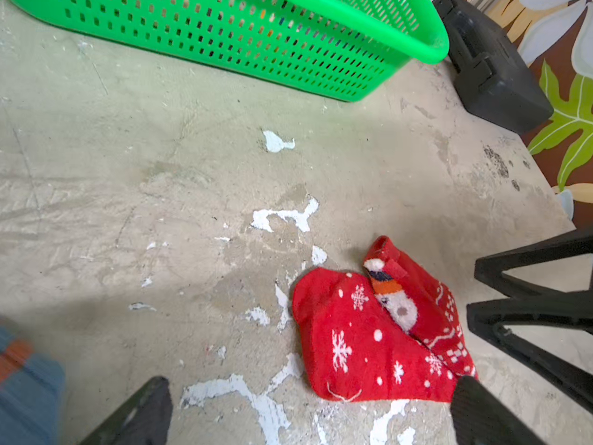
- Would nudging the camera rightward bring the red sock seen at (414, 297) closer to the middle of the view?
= yes
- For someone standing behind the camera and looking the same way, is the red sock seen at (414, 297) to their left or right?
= right
